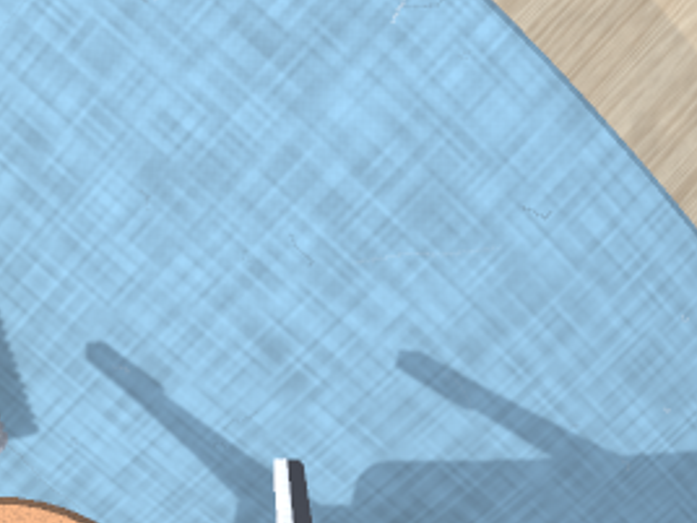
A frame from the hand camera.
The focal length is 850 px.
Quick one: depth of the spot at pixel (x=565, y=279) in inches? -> Maybe 8.9 inches.
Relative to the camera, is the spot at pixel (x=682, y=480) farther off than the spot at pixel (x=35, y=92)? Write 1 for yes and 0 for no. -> 1
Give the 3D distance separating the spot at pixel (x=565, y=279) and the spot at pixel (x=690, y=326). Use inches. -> ~1.7 inches
